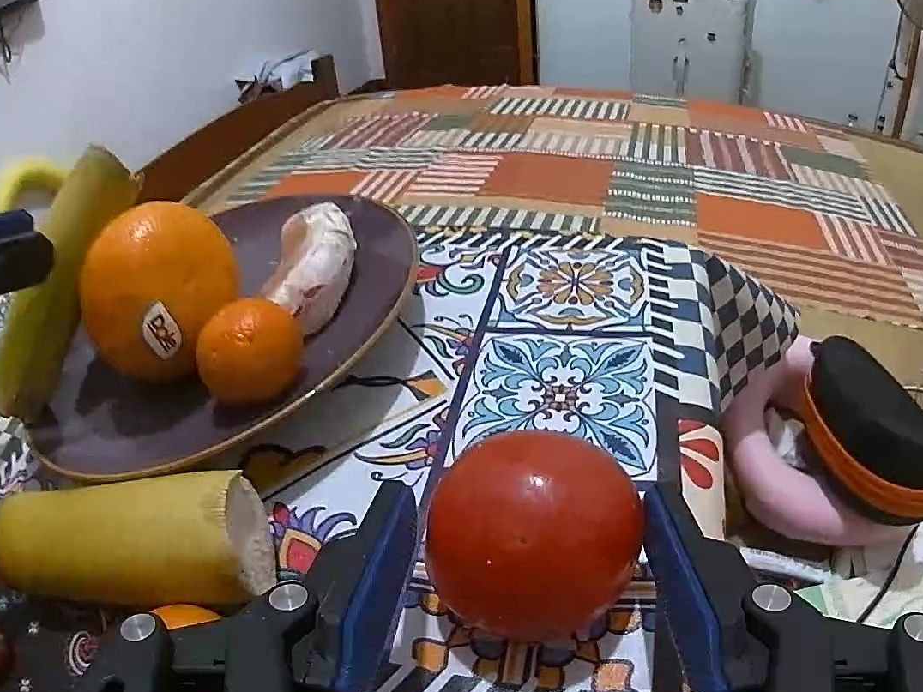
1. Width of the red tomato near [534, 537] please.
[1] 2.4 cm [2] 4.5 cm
2
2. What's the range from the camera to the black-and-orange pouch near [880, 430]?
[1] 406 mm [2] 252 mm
2
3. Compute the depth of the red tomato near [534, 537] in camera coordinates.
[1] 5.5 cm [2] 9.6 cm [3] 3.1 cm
2
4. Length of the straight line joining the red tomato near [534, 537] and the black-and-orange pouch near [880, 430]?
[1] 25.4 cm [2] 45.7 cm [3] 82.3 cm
1
